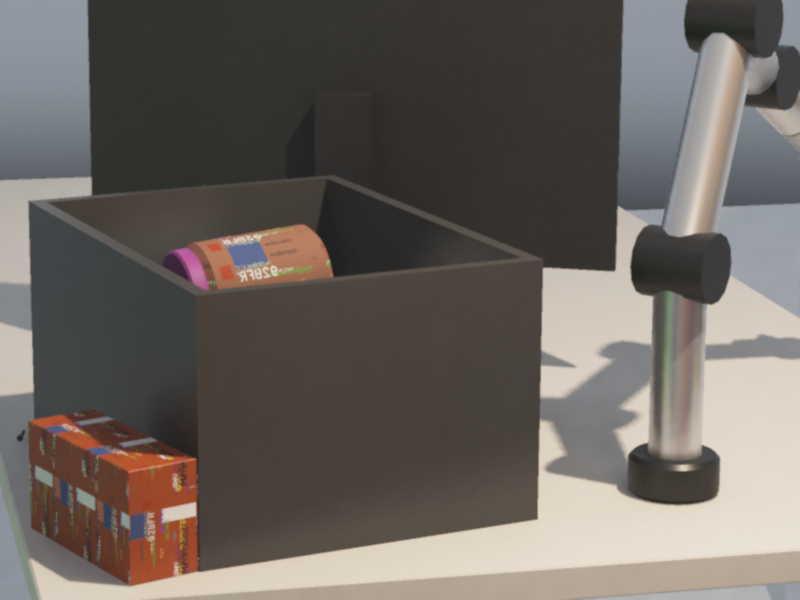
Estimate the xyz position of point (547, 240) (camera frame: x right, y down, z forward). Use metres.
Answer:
(0.145, -0.058, 2.466)

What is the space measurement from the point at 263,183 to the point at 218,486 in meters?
0.47

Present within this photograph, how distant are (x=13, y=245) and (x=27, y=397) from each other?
69.3 centimetres

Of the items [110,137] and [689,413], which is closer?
[689,413]

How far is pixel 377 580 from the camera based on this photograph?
6.334 feet

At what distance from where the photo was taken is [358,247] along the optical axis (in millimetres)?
2304

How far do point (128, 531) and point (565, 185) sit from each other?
0.72 meters

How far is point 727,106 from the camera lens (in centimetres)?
209.8

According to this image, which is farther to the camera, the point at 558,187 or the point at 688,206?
the point at 558,187

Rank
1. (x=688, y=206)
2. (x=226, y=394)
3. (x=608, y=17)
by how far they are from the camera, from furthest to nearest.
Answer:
(x=608, y=17), (x=688, y=206), (x=226, y=394)

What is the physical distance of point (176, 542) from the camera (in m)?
1.93

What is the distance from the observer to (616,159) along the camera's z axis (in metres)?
2.43

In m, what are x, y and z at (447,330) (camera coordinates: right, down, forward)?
(0.038, 0.024, 1.995)

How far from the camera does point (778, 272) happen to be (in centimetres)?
636.2

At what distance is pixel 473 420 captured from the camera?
2.02 meters

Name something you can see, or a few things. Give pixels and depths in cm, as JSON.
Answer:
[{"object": "box", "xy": [114, 496], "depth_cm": 191.2}]

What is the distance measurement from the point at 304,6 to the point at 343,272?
29.5 cm

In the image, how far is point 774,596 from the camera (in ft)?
13.35
